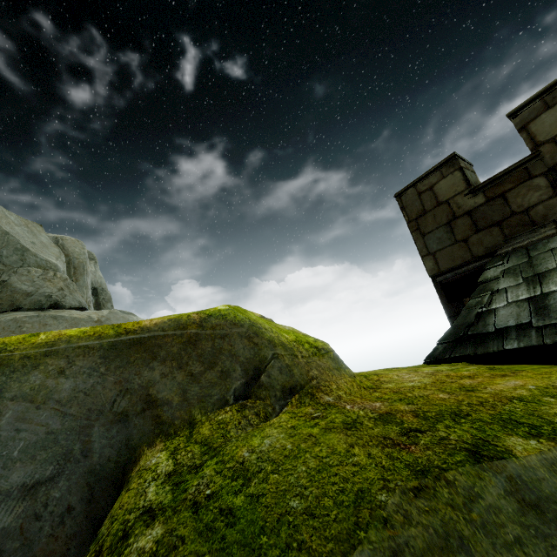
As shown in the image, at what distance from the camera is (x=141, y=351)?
185 cm

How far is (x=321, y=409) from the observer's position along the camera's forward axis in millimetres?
1712

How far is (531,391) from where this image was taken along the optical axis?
1642 mm

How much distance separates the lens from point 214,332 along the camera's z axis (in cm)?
207

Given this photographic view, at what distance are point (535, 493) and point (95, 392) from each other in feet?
6.94

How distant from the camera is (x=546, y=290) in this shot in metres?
3.62

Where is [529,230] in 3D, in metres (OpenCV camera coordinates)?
(3.85, -0.74, 4.27)

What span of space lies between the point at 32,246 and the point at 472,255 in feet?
38.3

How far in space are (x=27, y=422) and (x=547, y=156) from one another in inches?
255

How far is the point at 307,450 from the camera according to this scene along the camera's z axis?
131 cm

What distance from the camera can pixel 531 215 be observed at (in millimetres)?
4273

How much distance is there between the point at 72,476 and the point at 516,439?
213 centimetres

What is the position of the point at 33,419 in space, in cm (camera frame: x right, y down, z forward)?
(-134, 77, 152)

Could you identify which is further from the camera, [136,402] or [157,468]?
[136,402]

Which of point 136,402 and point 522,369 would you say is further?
point 522,369

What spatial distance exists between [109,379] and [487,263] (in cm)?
530

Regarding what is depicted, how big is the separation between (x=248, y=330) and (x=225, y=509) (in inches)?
48.3

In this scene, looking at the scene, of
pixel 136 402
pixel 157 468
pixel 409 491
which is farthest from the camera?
pixel 136 402

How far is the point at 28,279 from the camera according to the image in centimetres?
682

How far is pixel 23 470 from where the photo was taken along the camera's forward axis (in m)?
1.42

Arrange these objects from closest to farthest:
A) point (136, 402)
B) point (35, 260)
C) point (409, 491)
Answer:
point (409, 491) → point (136, 402) → point (35, 260)

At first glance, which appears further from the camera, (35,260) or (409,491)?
(35,260)

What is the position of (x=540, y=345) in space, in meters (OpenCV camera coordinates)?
(3.07, 0.79, 3.25)
